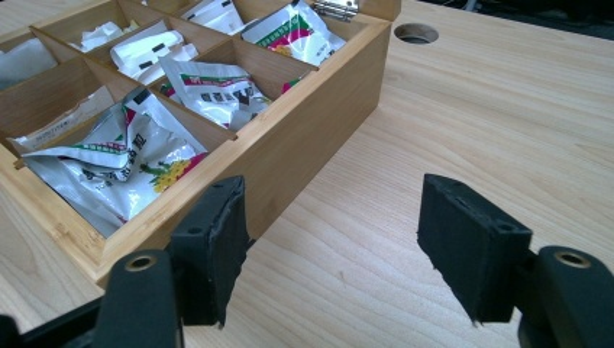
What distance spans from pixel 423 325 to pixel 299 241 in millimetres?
83

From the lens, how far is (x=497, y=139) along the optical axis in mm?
247

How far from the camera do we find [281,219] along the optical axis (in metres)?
0.21

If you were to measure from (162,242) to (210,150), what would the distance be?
0.207 feet

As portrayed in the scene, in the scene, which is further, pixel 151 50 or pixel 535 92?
pixel 535 92

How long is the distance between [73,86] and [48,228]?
12.6cm

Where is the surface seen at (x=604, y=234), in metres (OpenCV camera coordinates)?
(0.184, 0.037, 0.193)

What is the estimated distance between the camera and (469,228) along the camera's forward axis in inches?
2.90

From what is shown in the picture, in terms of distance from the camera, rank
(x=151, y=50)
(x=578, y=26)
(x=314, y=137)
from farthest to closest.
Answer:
(x=578, y=26)
(x=151, y=50)
(x=314, y=137)

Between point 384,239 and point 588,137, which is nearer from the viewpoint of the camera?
point 384,239

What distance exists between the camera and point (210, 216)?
0.07 metres

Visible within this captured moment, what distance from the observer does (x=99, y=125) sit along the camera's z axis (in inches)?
6.26

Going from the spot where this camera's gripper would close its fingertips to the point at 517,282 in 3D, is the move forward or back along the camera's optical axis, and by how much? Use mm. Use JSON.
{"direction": "back", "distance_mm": 45}

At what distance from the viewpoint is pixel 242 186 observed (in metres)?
0.09

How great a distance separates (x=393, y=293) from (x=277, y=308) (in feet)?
0.21

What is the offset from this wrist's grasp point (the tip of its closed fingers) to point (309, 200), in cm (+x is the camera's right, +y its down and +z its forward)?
(-0.7, 1.2, 10.5)

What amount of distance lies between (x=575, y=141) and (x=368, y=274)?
0.20m

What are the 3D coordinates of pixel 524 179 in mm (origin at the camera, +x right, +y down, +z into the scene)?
(155, 4, 222)

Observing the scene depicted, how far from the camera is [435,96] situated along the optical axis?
28.5 centimetres

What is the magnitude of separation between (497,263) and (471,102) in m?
0.25

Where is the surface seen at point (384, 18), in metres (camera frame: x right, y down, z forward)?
(0.056, -0.112, 0.226)

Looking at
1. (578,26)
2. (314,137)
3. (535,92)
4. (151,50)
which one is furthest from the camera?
(578,26)

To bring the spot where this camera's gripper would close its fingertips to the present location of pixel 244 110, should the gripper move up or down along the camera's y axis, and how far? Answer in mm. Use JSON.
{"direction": "up", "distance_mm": 39}

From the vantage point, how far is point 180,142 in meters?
0.17

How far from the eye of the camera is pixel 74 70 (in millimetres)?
204

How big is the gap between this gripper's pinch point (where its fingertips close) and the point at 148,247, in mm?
74
